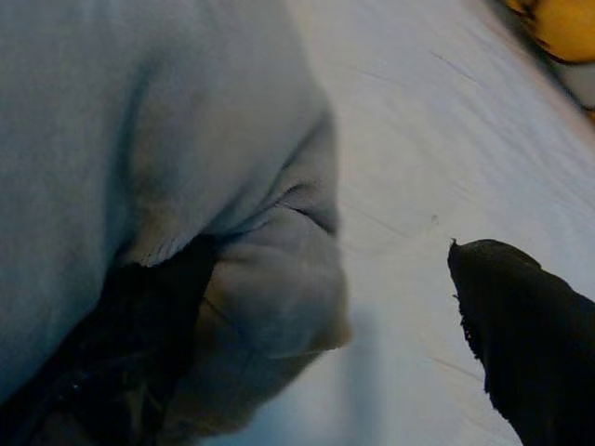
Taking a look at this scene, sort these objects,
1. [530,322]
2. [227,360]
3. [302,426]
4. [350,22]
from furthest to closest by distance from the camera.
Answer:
[350,22], [302,426], [227,360], [530,322]

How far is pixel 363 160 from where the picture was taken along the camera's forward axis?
21.2cm

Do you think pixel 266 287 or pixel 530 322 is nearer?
pixel 530 322

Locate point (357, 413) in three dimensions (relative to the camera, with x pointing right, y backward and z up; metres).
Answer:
(0.023, -0.153, -0.077)

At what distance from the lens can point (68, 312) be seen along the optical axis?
0.207ft

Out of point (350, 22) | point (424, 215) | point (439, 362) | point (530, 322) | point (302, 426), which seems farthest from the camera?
point (350, 22)

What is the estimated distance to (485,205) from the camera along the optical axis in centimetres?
23.2

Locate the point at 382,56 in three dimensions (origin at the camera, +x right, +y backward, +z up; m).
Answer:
(0.058, -0.265, 0.117)

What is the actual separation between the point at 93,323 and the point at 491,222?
223 mm

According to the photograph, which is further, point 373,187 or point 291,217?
point 373,187

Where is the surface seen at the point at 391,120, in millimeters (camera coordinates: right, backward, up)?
(58, -237, 64)

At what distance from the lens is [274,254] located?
10.0 cm

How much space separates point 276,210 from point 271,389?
0.06m

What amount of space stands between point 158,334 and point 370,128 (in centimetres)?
18.9

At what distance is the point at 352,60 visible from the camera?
0.25 m

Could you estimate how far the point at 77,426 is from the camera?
56 mm

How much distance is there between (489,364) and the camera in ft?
0.26

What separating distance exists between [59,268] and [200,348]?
3.9 cm

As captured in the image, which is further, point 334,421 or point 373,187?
point 373,187

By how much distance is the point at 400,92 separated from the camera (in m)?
0.25

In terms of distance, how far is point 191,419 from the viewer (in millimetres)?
97

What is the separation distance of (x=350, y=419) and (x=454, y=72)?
25.7 cm
